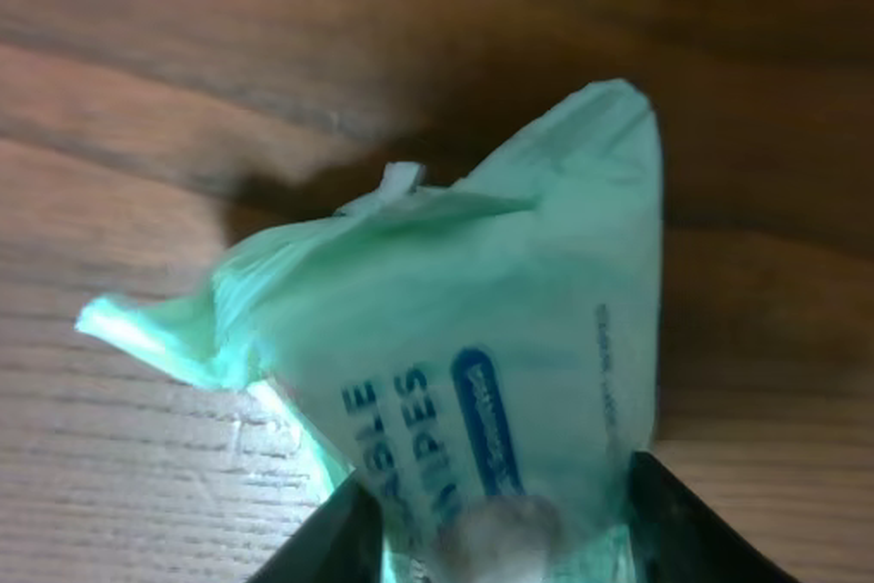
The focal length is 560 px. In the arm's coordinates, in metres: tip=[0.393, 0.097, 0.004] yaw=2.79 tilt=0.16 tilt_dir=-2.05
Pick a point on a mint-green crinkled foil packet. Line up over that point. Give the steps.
Mint-green crinkled foil packet: pixel (436, 317)
Where the gripper would land: (489, 511)
Error right in the image ≈ -0.008 m
Error up in the image ≈ 0.036 m
Image right, in the arm's axes = (cos(yaw), sin(yaw)) = (cos(2.79), sin(2.79)) = (-0.939, 0.344)
Image up, in the arm's axes = (-sin(yaw), cos(yaw)) = (-0.344, -0.939)
Move = error right × image right + error up × image up = -0.008 × (-0.939, 0.344) + 0.036 × (-0.344, -0.939) = (-0.005, -0.037) m
New position = tip + move = (0.393, 0.097) + (-0.005, -0.037) = (0.388, 0.060) m
Distance to move = √((-0.005)² + (-0.037)²) = 0.037 m
Lined up already (within 0.02 m)? 0.037 ≥ 0.02, so no
